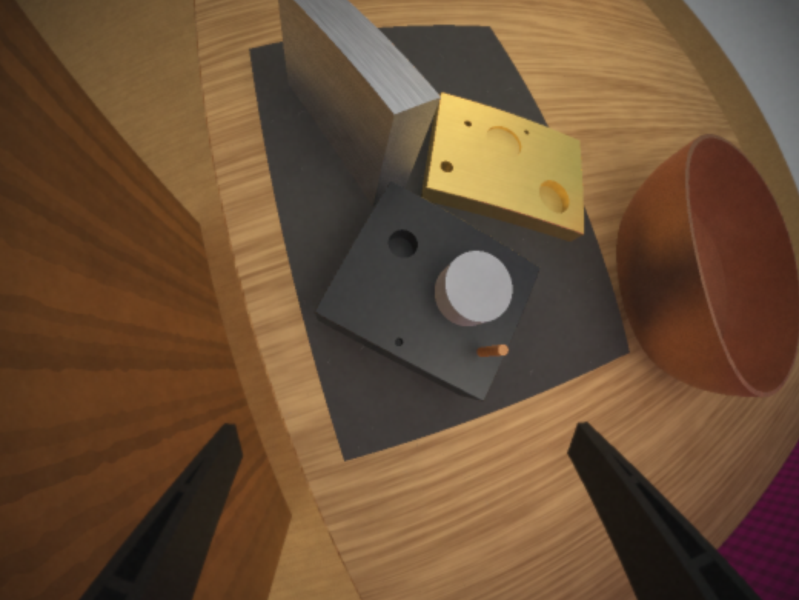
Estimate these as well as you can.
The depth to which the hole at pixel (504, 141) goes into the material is 0.4 cm.
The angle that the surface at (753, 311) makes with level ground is 78 degrees.
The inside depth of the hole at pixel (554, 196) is 1.1 cm.
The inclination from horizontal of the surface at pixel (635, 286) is 75 degrees.
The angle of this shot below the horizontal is 76 degrees.
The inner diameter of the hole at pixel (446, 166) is 1.0 cm.
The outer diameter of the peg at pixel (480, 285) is 4.1 cm.
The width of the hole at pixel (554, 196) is 3.0 cm.
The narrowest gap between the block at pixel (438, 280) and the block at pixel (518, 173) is 2.1 cm.
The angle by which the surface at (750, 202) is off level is 87 degrees.
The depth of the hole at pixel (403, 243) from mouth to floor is 1.5 cm.
